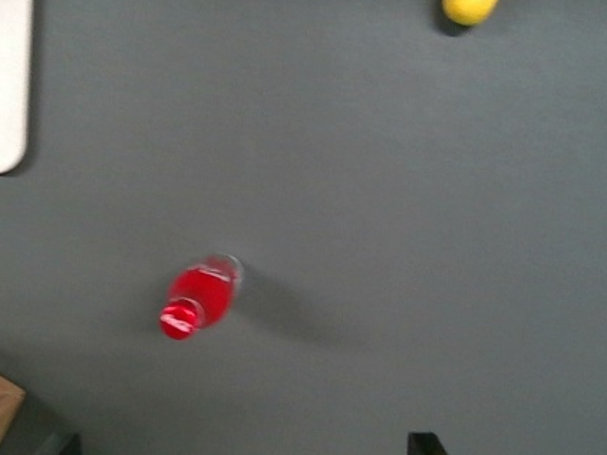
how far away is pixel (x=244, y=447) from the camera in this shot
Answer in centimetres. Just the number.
60.9
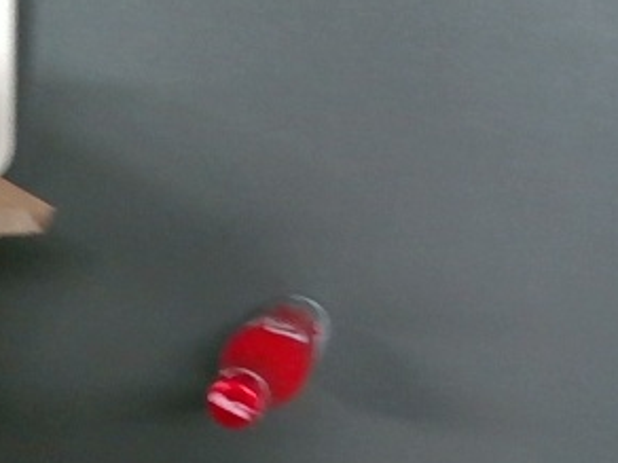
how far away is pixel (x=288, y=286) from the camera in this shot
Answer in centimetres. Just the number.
61.1
